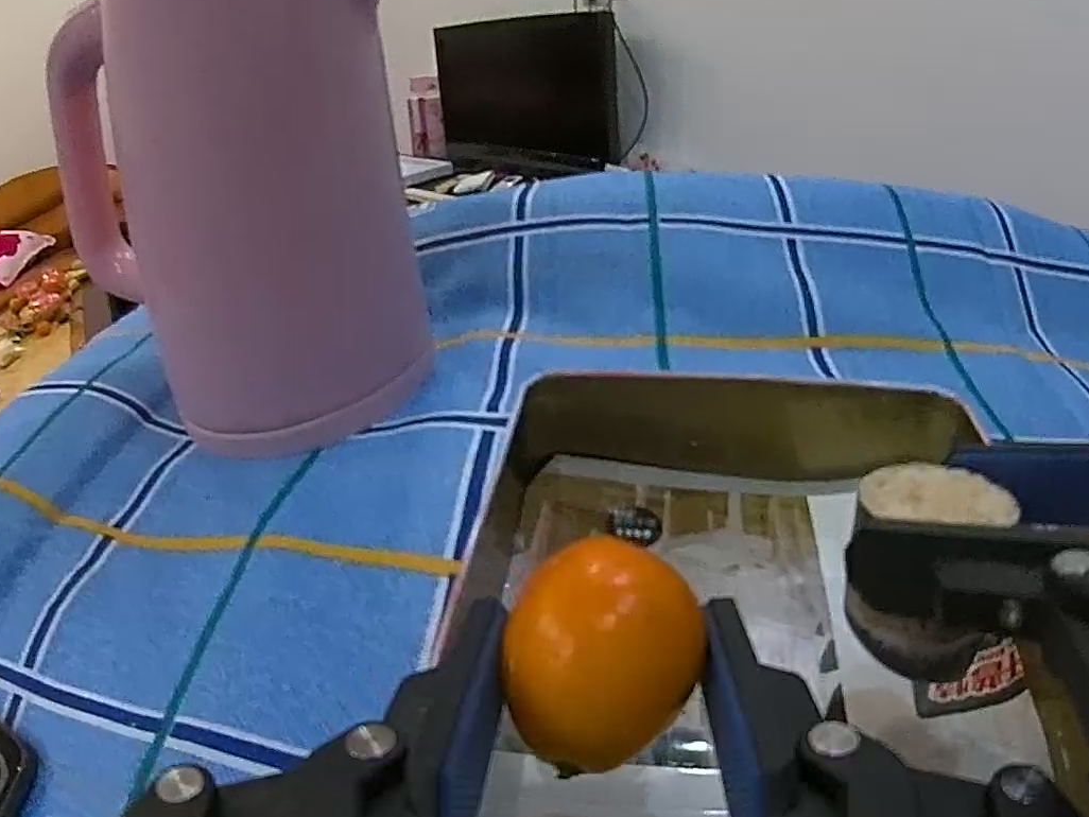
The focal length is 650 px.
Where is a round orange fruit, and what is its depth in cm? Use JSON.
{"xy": [606, 627], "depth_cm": 9.8}
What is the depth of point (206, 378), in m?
0.24
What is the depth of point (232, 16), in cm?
16.1
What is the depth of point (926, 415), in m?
0.20
